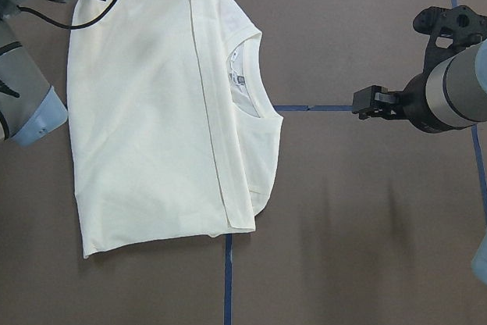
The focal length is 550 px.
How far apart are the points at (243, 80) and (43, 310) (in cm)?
47.0
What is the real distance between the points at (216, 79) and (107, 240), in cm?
31.4
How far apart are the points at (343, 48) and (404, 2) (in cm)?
15.3
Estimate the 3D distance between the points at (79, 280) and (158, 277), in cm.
11.3
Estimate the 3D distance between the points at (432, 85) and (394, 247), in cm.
32.3
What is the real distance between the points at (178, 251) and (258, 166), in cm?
18.0
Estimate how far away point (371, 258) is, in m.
0.815
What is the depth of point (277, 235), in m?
0.824
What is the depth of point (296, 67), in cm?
93.2
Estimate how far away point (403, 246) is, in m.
0.822
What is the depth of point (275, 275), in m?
0.801
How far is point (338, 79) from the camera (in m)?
0.924
